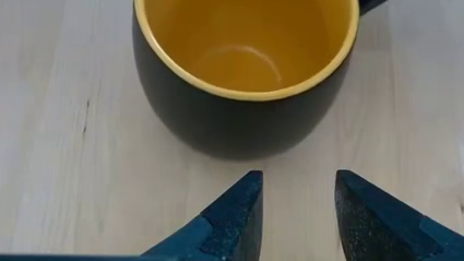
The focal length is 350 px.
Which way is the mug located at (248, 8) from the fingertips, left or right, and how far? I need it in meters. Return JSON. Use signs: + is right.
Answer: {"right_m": -0.020}
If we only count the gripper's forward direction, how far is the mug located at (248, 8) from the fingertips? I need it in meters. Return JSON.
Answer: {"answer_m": 0.106}
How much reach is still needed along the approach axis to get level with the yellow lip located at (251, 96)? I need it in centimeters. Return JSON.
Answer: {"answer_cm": 2.2}
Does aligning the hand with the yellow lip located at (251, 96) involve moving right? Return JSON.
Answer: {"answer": false}
